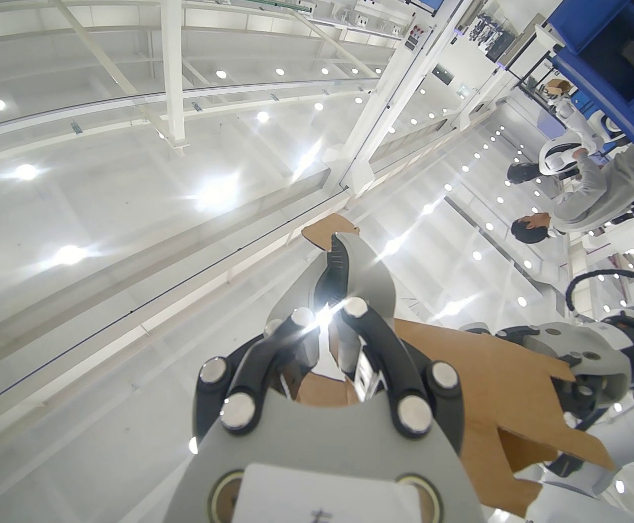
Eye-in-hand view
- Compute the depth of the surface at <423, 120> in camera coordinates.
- 22.2 ft
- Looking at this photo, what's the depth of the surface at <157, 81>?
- 14.6 ft
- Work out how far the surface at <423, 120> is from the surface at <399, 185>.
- 7.7 ft
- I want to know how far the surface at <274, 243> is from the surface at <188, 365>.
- 8.2 ft
